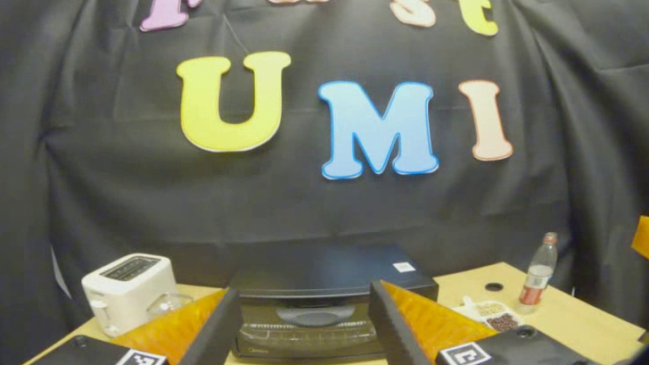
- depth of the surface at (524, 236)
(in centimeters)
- approx. 85cm
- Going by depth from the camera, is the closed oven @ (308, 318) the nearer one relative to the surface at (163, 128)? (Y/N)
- Y
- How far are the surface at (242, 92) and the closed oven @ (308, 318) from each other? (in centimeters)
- approx. 69cm
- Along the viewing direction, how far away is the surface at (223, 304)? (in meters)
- approx. 0.13m
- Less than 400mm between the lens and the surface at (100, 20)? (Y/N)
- N
